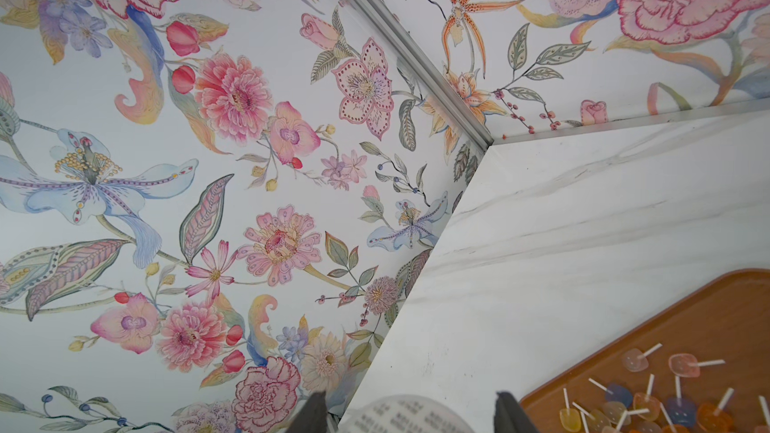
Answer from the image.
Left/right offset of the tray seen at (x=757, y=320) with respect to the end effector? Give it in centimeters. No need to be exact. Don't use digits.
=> thirty-one centimetres right
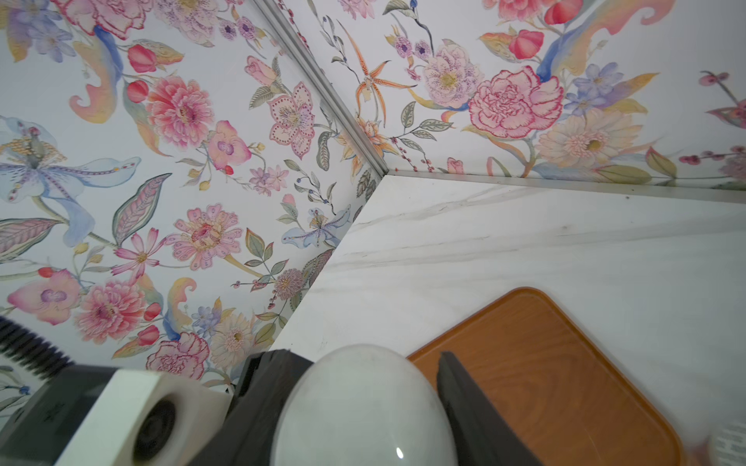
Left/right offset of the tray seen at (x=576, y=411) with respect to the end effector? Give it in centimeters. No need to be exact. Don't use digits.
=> twenty-five centimetres right
